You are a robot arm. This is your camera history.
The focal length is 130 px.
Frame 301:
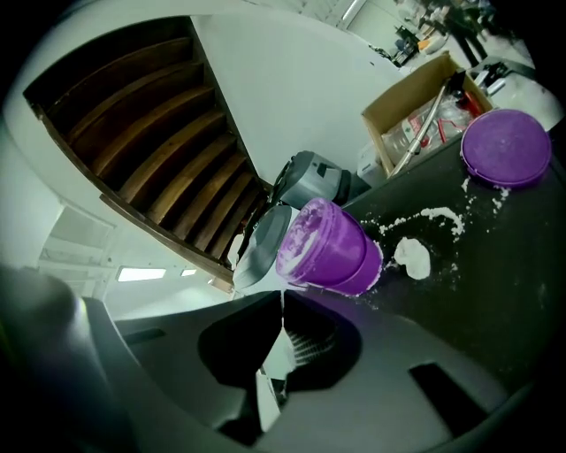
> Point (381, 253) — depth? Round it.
22 centimetres
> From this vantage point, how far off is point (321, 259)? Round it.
17 centimetres
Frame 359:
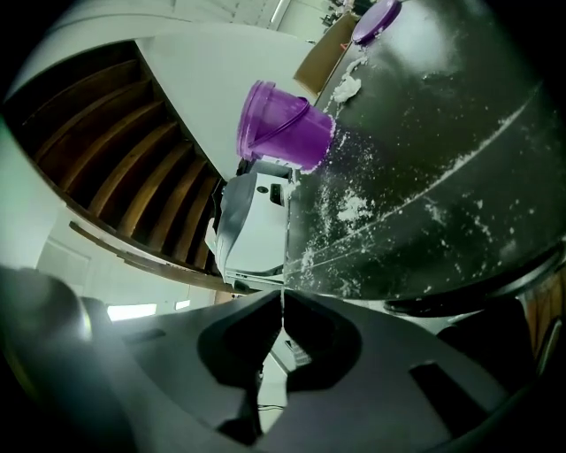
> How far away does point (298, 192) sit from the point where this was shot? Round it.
33 centimetres
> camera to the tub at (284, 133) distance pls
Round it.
20 centimetres
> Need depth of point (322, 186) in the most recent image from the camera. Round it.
22 centimetres
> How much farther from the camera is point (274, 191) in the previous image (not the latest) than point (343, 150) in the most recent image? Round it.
90 centimetres
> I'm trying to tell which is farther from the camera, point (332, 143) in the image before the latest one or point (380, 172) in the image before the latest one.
Point (332, 143) in the image before the latest one
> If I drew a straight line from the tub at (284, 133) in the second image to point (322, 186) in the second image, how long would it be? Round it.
11 centimetres
